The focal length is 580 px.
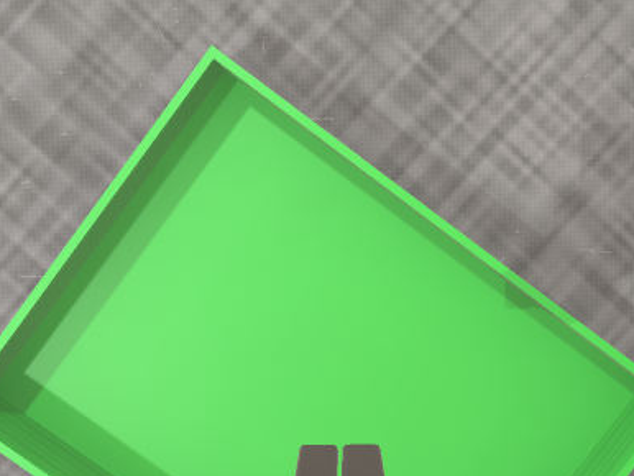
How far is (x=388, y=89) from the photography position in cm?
21.5

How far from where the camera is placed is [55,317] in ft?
0.74

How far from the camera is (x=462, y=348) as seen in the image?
0.719 ft

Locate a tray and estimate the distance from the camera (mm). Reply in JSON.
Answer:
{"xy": [294, 342], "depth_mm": 222}

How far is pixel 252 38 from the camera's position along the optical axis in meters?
0.21

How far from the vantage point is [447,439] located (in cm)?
22.3

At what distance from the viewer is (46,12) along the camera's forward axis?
217 millimetres

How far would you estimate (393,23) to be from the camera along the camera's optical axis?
0.697 ft

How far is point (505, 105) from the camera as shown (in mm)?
213

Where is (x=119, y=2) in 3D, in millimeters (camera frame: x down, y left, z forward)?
(-88, 73, 216)

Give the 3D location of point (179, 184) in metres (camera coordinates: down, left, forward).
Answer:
(-0.020, 0.051, 0.218)
